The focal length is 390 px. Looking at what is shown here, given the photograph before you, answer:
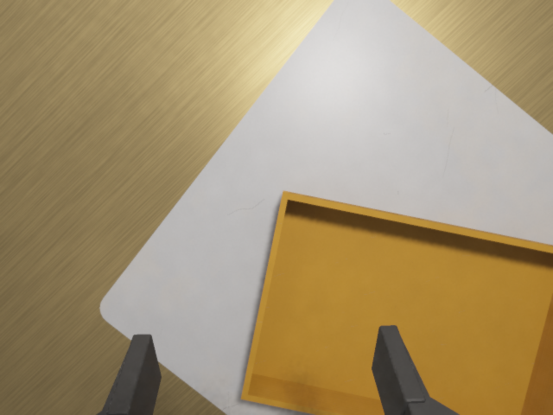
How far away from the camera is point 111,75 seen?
1.026 ft

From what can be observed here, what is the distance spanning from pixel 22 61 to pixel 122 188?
0.414ft

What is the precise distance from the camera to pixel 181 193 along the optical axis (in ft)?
1.04

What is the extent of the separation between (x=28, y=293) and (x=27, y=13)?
22.5 centimetres

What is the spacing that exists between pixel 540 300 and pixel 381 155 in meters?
0.17

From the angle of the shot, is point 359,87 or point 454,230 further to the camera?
point 359,87

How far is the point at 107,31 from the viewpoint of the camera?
31.0 centimetres

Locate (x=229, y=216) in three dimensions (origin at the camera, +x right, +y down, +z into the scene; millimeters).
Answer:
(-38, 7, 319)

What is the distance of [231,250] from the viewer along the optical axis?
321 mm

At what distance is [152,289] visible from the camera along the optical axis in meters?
0.33

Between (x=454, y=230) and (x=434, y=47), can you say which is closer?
(x=454, y=230)

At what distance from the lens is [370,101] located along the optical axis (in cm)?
30.9

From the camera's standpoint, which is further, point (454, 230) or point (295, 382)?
point (295, 382)

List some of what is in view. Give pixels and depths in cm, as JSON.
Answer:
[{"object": "tray", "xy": [413, 284], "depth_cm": 31.6}]

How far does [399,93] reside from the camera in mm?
308

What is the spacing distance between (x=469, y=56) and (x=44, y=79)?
1.098ft

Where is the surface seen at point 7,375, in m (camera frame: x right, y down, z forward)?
(-0.228, 0.142, 0.334)

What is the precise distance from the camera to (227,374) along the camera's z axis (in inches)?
12.95
